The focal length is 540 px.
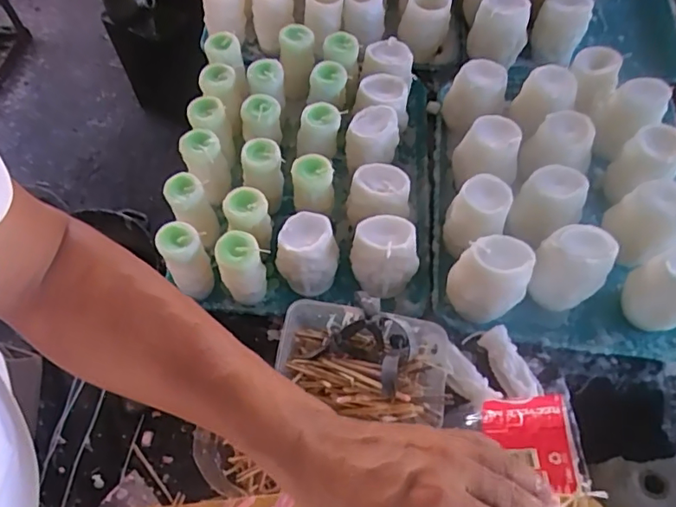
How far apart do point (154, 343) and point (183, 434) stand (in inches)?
11.88

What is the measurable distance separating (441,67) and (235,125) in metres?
0.370

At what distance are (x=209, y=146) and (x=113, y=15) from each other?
3.911 ft

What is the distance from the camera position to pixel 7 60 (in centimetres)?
199.5

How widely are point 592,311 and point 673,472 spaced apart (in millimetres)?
789

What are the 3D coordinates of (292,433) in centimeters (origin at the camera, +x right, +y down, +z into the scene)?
(-2.8, 10.9, 32.5)

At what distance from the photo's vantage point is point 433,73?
0.925 meters

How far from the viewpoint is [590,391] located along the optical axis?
2.335 feet

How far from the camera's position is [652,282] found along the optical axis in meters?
0.609

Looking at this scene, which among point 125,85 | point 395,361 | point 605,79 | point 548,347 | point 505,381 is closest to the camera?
point 395,361

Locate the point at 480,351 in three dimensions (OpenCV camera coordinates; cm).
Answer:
(16.2, 11.2, 62.5)

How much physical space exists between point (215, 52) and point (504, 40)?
442 mm

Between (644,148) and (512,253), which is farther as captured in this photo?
(644,148)

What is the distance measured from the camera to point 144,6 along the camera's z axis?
1.616 meters

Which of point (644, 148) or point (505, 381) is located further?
point (644, 148)

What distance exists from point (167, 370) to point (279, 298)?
36.9 centimetres

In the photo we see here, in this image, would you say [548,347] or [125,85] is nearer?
[548,347]

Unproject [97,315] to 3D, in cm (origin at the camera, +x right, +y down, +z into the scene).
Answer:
(-15.7, 4.0, 34.1)

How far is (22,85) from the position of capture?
196.9 cm

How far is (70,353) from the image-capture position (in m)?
0.362

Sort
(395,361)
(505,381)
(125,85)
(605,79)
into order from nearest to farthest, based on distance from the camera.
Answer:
1. (395,361)
2. (505,381)
3. (605,79)
4. (125,85)

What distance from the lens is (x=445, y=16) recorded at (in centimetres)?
84.6

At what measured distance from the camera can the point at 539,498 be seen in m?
0.324
